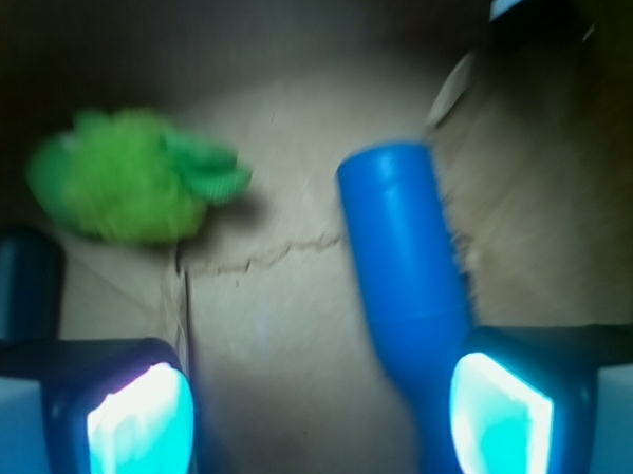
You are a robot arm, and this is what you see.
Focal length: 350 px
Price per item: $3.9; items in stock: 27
please estimate depth for the spot at (303, 33)
Measure in metres. Tell me briefly.
Looks like 0.140 m.
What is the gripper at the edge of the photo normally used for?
Grasping and holding objects
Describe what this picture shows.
A blurry close-up from a gripper's camera shows a few colourful objects lying on a worn brown surface, with the glowing gripper fingers at the bottom edge.
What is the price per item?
The price per item is $3.9.
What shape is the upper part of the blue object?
It is shaped like a cylinder.
